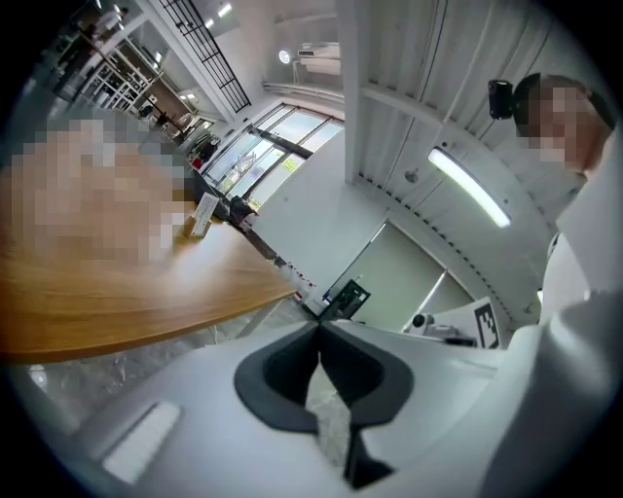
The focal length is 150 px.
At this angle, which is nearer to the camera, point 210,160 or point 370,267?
point 370,267

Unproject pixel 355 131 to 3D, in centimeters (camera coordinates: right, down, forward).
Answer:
(58.2, -167.6, 172.9)

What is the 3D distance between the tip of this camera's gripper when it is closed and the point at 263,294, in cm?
42.8

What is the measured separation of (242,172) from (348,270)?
13.988 ft

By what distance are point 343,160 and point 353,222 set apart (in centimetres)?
159.8

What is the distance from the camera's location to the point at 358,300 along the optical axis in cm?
213.6

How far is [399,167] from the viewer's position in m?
2.02

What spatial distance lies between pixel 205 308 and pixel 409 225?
3376mm

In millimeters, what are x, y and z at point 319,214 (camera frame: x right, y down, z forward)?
(104, -736, 3072)

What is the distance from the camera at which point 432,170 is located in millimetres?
1583

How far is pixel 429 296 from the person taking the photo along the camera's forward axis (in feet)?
8.47

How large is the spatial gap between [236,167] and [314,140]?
2685 millimetres

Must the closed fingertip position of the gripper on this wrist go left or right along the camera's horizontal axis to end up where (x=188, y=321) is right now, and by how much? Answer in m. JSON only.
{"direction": "left", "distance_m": 0.224}

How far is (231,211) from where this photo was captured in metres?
3.09

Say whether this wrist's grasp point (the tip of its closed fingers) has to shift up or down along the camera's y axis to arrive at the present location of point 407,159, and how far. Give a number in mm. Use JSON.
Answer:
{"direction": "up", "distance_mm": 1389}

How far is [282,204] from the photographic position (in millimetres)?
3259

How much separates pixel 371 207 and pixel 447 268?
2171 mm

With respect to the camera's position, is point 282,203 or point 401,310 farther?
point 282,203

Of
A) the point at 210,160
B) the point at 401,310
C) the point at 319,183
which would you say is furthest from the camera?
the point at 210,160

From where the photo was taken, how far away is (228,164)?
408.2 centimetres

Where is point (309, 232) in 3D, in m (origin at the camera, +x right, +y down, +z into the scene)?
(-0.121, -0.333, 3.028)

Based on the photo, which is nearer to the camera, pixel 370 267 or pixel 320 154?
pixel 370 267

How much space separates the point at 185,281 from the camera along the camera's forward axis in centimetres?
25.2

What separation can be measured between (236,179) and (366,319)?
5241 millimetres

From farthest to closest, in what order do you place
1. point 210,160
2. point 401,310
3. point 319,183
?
point 210,160
point 319,183
point 401,310

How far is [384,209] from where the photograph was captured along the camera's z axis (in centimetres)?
288.1

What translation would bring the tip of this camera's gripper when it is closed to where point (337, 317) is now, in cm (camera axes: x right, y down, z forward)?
(34.1, 101.9, 204.1)
